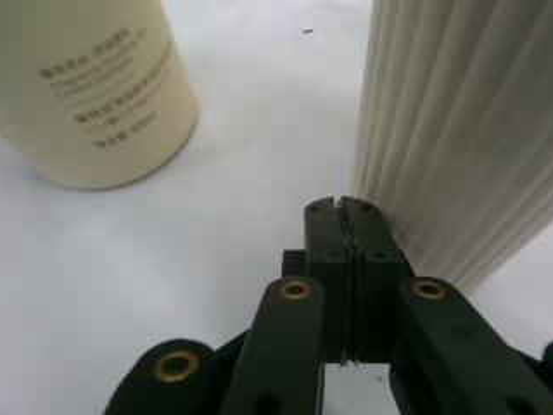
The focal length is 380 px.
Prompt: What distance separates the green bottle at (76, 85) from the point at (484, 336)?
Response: about 13.0 cm

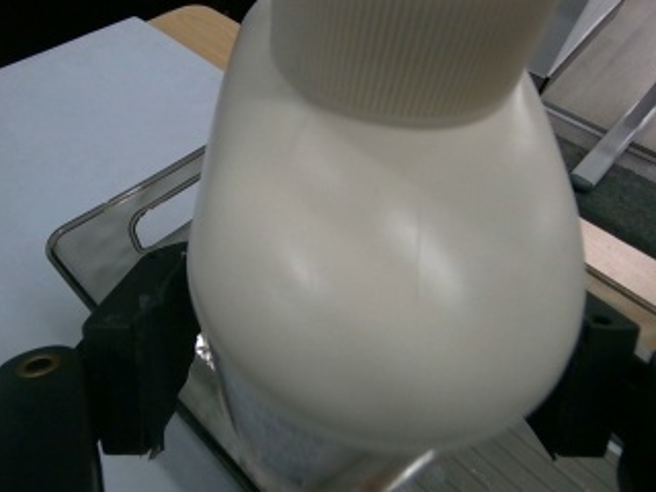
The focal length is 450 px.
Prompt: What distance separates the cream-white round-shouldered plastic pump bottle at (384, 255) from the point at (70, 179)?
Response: about 29.5 cm

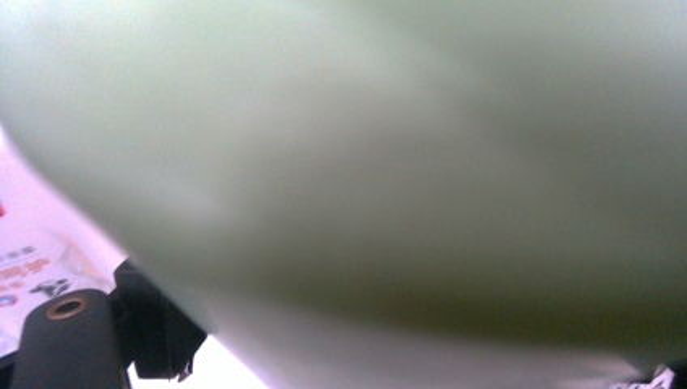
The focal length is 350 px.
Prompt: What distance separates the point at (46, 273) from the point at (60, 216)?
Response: about 4.2 cm

